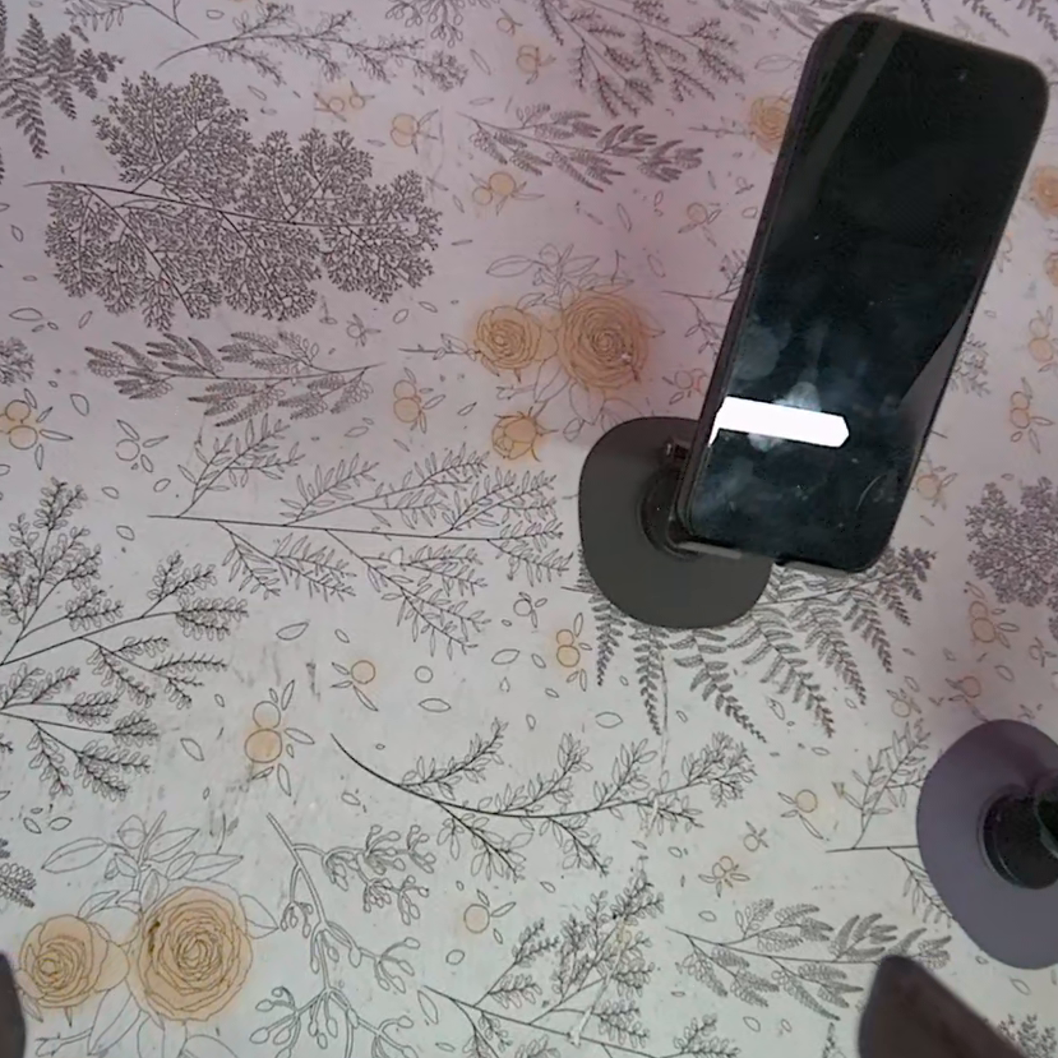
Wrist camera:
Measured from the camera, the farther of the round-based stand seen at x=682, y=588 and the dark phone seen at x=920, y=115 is the round-based stand.
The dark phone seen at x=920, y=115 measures 2.8 in across.
